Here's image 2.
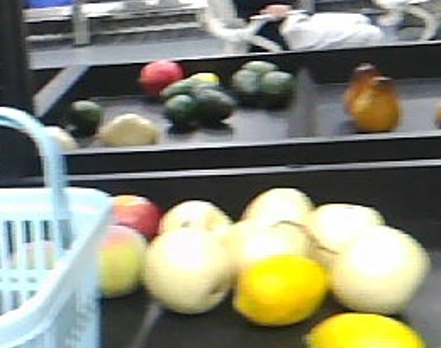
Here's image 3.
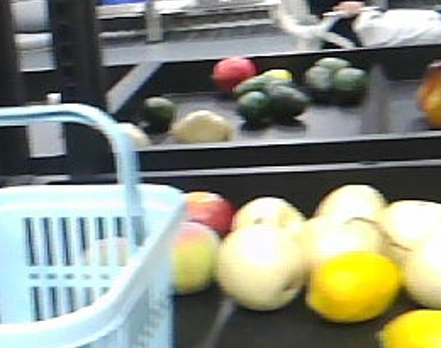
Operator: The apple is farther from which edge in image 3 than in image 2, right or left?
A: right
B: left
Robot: B
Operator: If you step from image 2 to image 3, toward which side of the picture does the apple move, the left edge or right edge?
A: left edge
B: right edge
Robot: B
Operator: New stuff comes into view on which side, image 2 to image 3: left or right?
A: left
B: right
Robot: A
